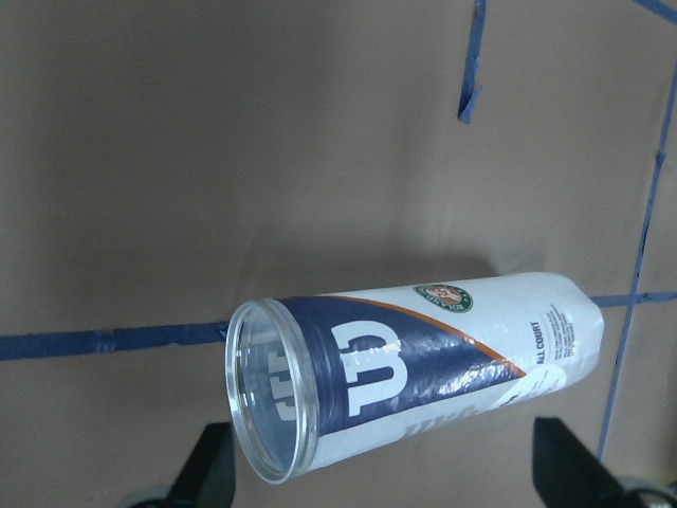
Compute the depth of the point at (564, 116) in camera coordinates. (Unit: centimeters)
34.6

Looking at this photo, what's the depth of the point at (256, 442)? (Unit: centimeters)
20.7

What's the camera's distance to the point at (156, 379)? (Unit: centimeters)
22.3

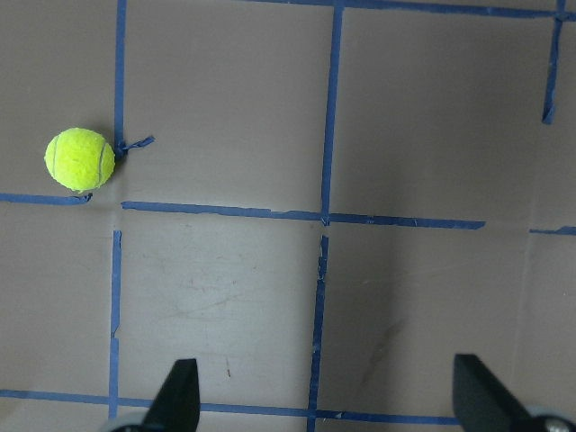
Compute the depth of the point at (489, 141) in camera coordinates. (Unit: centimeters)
47.2

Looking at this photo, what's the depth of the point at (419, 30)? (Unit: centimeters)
46.0

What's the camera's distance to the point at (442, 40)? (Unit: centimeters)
46.1

